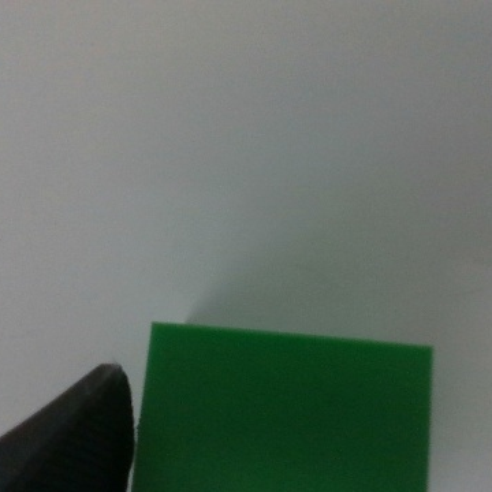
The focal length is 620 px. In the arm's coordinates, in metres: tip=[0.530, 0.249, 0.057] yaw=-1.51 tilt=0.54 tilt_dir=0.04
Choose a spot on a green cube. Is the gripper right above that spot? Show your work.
Green cube: at (287, 412)
Going straight down, the gripper lands at: (321, 409)
Error right in the image ≈ -0.006 m
Error up in the image ≈ 0.000 m
Image right, in the arm's axes = (cos(yaw), sin(yaw)) = (cos(-1.51), sin(-1.51)) = (0.061, -0.998)
Image up, in the arm's axes = (-sin(yaw), cos(yaw)) = (0.998, 0.061)
Move = error right * image right + error up * image up = -0.006 * (0.061, -0.998) + 0.000 * (0.998, 0.061) = (0.000, 0.006) m
Target = tip + move = (0.530, 0.249) + (0.000, 0.006) = (0.530, 0.255) m
Length of the move = sqrt(0.000^2 + 0.006^2) = 0.006 m
Lined up (within 0.02 m)? 0.006 < 0.02, so yes
